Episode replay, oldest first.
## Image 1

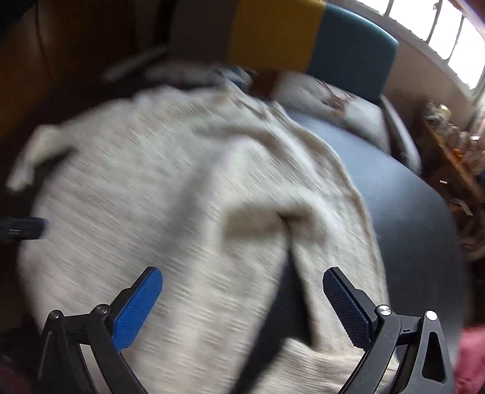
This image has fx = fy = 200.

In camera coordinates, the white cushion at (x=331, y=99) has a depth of 60.5cm.
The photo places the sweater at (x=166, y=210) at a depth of 22.1cm.
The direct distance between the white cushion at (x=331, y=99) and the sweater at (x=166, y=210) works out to 68.0cm.
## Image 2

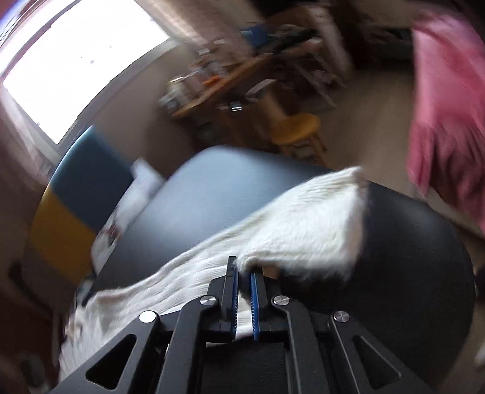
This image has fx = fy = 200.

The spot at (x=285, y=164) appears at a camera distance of 26.9cm.
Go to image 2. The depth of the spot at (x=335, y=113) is 123.5cm.
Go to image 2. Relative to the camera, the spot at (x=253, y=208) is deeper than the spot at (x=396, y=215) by 10.6cm.
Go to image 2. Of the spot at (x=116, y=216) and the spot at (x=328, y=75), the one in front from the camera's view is the spot at (x=116, y=216).
